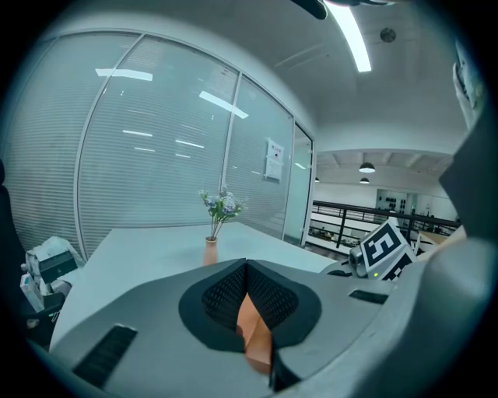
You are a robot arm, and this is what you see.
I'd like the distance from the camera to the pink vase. roughly 38.2 centimeters
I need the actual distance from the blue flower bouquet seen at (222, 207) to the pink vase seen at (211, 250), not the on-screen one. roughly 16.4 centimeters
